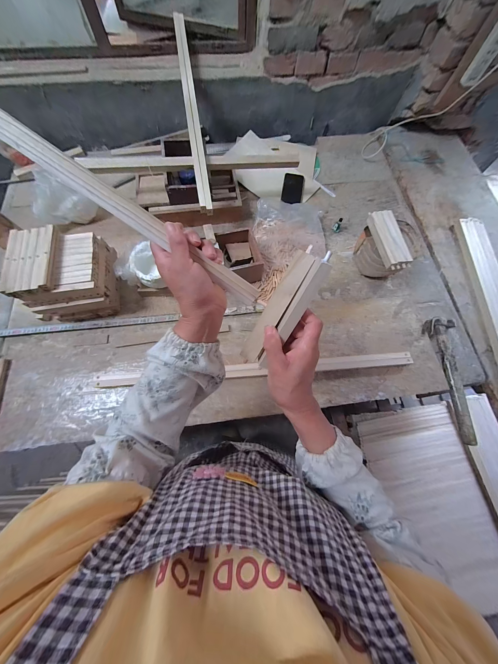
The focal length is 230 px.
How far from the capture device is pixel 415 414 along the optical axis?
45.76 inches

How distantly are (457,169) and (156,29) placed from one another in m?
1.277

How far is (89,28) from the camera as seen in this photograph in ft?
2.349

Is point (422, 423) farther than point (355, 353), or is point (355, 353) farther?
point (422, 423)

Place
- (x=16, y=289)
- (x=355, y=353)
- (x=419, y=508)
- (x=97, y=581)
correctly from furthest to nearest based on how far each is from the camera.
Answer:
(x=419, y=508) > (x=355, y=353) > (x=16, y=289) > (x=97, y=581)

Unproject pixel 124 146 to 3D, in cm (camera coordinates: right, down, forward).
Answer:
(-49.3, -73.4, 89.7)

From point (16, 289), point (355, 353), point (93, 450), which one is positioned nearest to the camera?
point (93, 450)

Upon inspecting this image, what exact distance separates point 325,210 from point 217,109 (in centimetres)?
56.2

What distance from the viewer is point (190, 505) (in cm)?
21.6

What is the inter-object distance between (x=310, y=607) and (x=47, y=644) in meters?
0.159

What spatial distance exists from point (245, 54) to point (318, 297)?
900 millimetres

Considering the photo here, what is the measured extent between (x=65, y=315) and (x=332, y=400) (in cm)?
76.6

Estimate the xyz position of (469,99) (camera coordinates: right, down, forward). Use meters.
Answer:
(0.817, -0.862, 0.844)

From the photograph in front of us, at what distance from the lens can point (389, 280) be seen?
0.735m

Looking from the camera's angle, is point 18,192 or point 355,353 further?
point 18,192

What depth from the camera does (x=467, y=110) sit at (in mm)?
877

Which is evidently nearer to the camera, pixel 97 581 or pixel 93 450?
pixel 97 581

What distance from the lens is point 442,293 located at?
2.430 feet

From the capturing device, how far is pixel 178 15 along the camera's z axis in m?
0.754

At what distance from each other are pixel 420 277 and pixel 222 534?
89.5 cm

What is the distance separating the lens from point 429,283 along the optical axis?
2.464 ft

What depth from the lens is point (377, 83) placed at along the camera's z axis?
0.855 meters

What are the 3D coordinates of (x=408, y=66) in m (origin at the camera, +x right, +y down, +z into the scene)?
(0.572, -0.951, 0.814)
